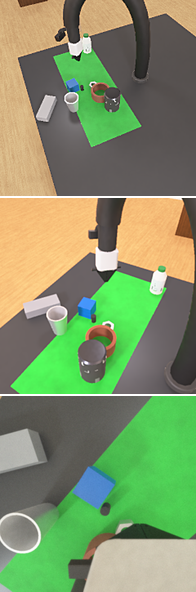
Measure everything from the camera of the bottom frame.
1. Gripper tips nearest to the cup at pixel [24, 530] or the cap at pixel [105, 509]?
Nearer: the cap
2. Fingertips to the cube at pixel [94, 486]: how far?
It's 12.5cm.
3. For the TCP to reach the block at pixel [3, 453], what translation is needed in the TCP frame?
Head 21.6cm to the left, 7.9cm up and 12.7cm forward.
